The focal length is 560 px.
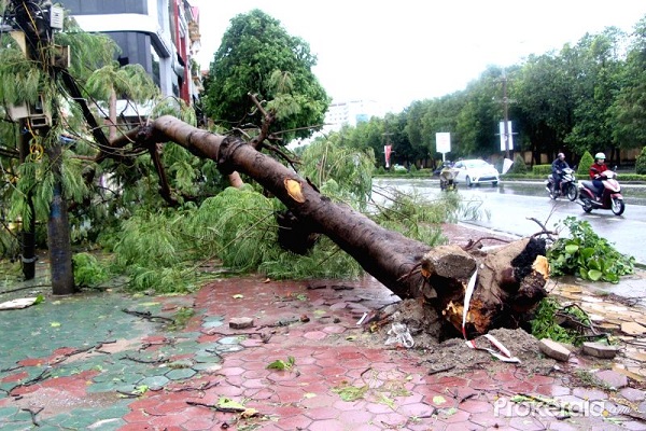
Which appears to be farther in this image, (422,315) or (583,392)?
(422,315)

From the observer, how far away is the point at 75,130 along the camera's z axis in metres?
6.49

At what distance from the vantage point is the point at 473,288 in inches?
146

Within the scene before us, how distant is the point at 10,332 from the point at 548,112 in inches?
1458

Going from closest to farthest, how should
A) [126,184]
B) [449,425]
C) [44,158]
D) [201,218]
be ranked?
[449,425], [44,158], [201,218], [126,184]

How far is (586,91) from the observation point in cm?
3419

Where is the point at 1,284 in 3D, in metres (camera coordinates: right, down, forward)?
(-3.94, 0.85, 6.87)

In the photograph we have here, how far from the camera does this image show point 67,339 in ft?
14.3

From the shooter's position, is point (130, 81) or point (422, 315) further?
point (130, 81)

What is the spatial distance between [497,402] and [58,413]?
2.31m

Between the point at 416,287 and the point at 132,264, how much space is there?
4045 millimetres

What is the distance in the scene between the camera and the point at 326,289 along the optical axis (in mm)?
5762

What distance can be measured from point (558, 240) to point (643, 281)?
3.22ft

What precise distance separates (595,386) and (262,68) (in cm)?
2265

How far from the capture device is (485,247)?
783 cm

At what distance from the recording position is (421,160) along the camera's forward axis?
66688mm

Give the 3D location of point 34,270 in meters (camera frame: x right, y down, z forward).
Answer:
(-3.80, 0.73, 7.39)

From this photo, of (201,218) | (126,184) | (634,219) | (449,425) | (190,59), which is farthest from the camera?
(190,59)

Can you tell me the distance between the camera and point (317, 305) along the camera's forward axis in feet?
16.7

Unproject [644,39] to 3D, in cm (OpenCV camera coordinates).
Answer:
(1601, -877, 2789)

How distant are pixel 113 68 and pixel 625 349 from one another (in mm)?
6332

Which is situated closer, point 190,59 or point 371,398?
point 371,398

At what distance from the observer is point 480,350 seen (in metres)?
3.49
